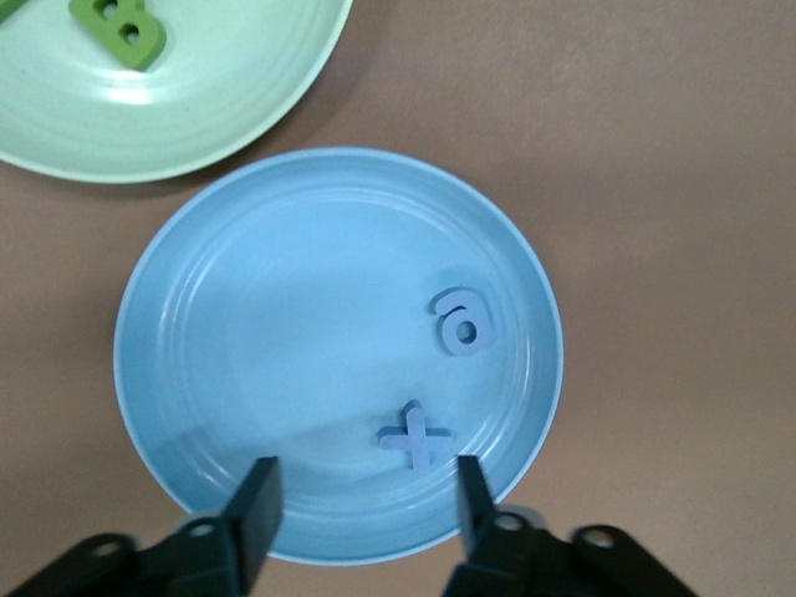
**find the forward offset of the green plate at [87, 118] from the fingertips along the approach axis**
Approx. 52 millimeters

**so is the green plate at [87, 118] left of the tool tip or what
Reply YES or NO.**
YES

